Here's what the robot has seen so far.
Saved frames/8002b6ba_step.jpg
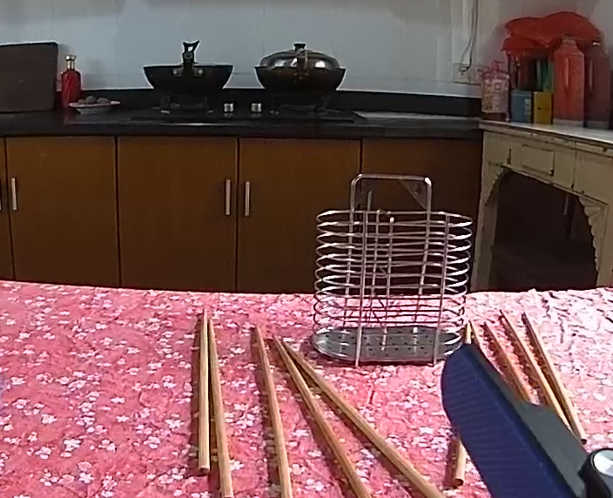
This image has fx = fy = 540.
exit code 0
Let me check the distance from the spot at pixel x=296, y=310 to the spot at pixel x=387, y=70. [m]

~1.75 meters.

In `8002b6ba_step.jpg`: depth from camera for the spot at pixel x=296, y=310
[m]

~0.59 meters.

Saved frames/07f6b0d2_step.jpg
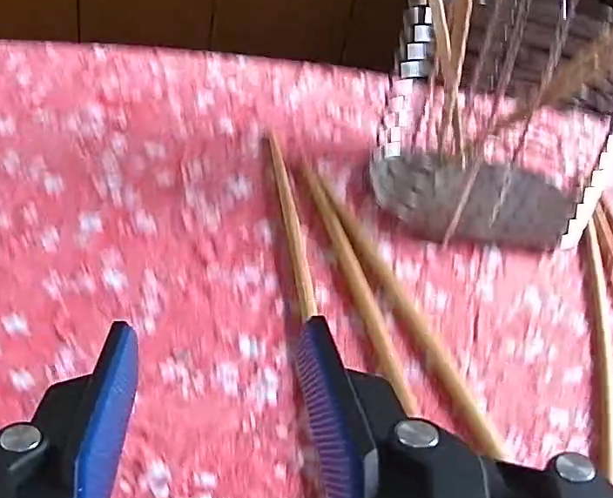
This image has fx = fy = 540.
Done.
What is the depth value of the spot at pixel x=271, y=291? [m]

~0.23 meters.

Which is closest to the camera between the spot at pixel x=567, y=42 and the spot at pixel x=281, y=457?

The spot at pixel x=281, y=457.

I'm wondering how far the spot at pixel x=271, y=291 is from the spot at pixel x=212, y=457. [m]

~0.08 meters.

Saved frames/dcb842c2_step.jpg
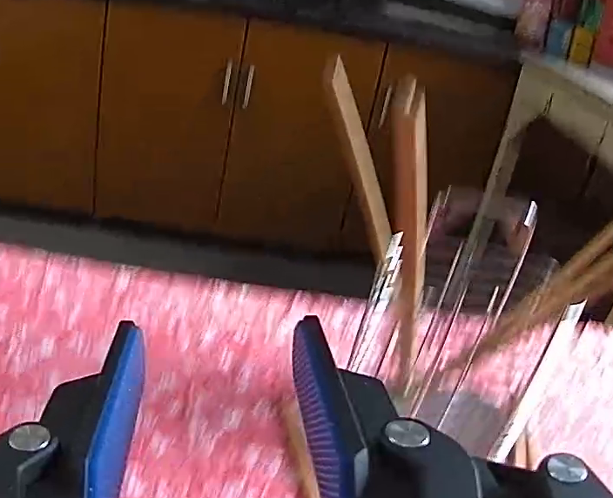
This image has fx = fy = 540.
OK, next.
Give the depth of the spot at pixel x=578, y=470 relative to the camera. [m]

~0.07 meters.

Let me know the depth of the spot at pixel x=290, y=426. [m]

~0.36 meters.

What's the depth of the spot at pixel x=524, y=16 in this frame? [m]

~1.78 meters.

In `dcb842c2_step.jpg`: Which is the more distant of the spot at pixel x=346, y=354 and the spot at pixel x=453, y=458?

The spot at pixel x=346, y=354.

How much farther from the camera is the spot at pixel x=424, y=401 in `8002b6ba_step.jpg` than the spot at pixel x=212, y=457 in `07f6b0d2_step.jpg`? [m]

0.24 meters.

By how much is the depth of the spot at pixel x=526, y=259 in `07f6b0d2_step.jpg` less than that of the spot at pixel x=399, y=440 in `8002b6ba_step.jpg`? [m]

0.08 meters.

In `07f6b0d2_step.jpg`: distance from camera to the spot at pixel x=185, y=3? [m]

~1.29 meters.

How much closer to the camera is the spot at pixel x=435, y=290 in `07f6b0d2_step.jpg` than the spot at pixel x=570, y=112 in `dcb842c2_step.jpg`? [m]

0.85 meters.

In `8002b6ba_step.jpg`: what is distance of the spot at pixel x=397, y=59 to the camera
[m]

~2.11 meters.

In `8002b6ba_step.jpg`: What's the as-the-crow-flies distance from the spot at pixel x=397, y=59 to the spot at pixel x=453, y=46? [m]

~0.26 meters.

